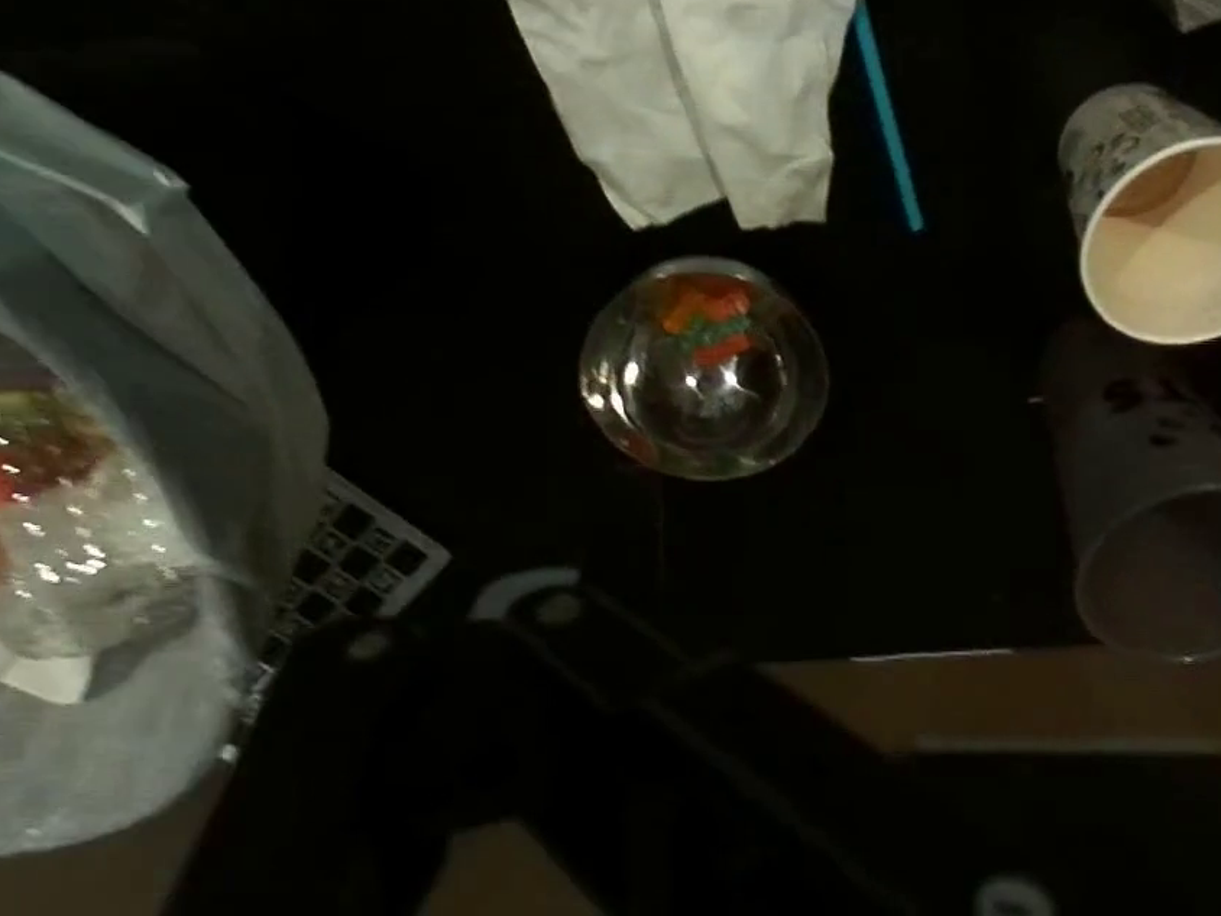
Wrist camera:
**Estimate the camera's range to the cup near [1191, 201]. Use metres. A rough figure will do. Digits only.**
0.50

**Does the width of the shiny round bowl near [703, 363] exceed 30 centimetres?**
No

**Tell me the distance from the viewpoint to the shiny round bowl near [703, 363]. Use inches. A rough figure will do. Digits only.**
22

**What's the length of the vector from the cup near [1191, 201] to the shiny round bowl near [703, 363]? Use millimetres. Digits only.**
250

